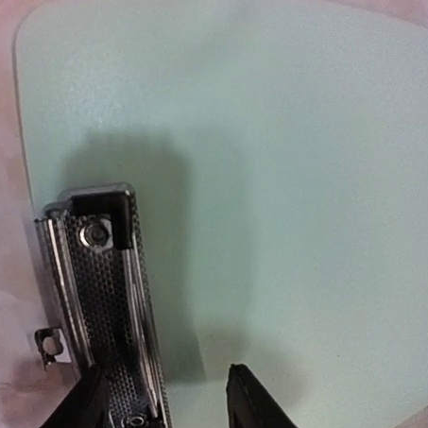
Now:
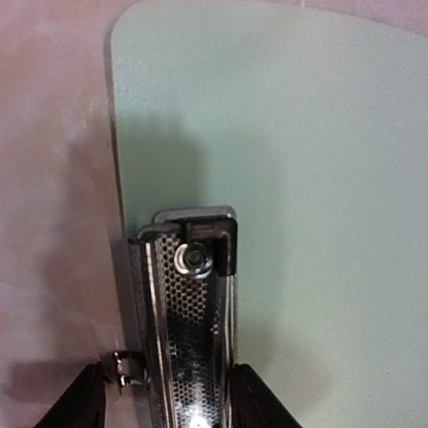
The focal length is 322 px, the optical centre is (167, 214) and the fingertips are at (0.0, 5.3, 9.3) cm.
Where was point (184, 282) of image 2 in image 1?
[91, 258]
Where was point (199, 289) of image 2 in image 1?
[106, 264]
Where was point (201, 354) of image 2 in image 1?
[112, 329]
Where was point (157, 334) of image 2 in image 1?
[68, 308]
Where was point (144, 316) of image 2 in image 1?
[54, 291]
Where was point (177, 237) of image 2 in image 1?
[73, 214]
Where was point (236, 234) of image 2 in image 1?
[131, 209]
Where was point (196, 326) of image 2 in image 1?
[107, 301]
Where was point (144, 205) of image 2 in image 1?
[50, 188]
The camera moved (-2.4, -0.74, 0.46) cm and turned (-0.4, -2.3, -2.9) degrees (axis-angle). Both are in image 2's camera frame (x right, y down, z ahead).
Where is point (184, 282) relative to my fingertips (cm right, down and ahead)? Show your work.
In image 1: (91, 258)
Lens distortion: small
Without the rotation = (91, 258) rotated by (0.4, 2.3, 2.9) degrees = (103, 252)
Disparity in x = 103 - 184 = -81 px
Pixels from centre = 103 - 167 = -64 px
Depth = (focal length * move right - pixels from centre * move ahead) / disparity = (322 * (-2.4) - (-64) * 0.46) / (-81) = (-772.8 - (-29.44)) / (-81) = -743.36 / (-81) = 9.2 cm
Right of the camera = (x - centre x) * depth / focal length = (184 - 167) * 9.2 / 322 = 0.5 cm
Down from the camera = (y - centre y) * depth / focal length = (282 - 214) * 9.2 / 322 = 1.9 cm
Offset = (right, down, depth) - fingertips = (0.5, 1.9, 9.2) - (0.0, 5.3, 9.3) = (0.5, -3.4, -0.1) cm
Between the fingers? no
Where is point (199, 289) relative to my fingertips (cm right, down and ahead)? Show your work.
In image 1: (106, 264)
Lens distortion: small
Without the rotation = (106, 264) rotated by (0.4, 2.3, 2.9) degrees = (117, 259)
Disparity in x = 117 - 199 = -82 px
Pixels from centre = 117 - 167 = -50 px
Depth = (focal length * move right - pixels from centre * move ahead) / disparity = (322 * (-2.4) - (-50) * 0.46) / (-82) = (-772.8 - (-23)) / (-82) = -749.8 / (-82) = 9.1 cm
Right of the camera = (x - centre x) * depth / focal length = (199 - 167) * 9.1 / 322 = 0.9 cm
Down from the camera = (y - centre y) * depth / focal length = (289 - 214) * 9.1 / 322 = 2.1 cm
Offset = (right, down, depth) - fingertips = (0.9, 2.1, 9.1) - (0.0, 5.3, 9.3) = (0.9, -3.2, -0.2) cm
Between the fingers? no
